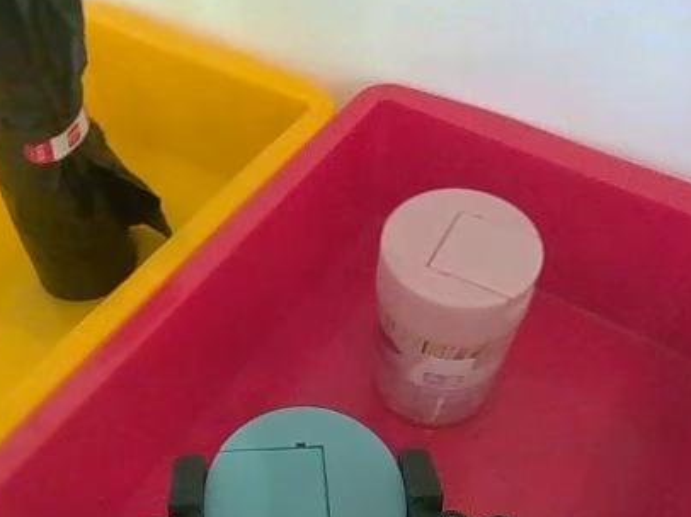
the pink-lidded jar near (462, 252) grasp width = 0.046 m
